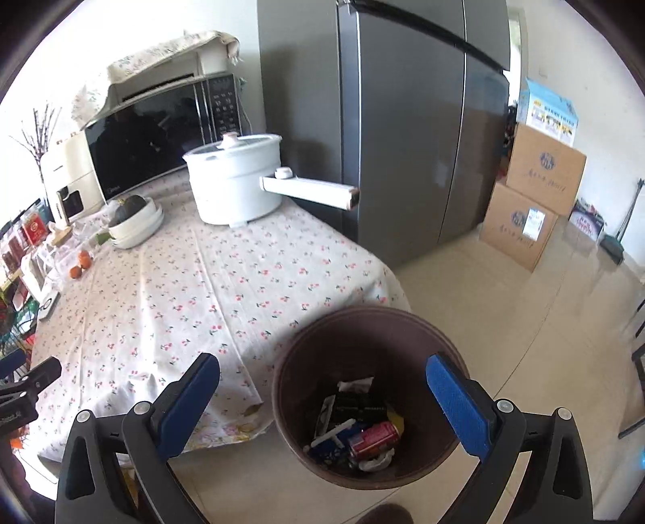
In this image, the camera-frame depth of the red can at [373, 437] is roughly 34.7 centimeters.
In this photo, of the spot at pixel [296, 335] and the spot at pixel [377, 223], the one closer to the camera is the spot at pixel [296, 335].
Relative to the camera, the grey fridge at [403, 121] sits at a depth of 47.6 centimeters.
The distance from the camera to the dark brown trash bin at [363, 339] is 39.9 centimeters.
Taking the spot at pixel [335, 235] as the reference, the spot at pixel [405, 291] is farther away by 29.6 centimeters.
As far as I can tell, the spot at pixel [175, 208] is 62.6 centimeters from the camera.
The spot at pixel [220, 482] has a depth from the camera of 38.1 centimeters.
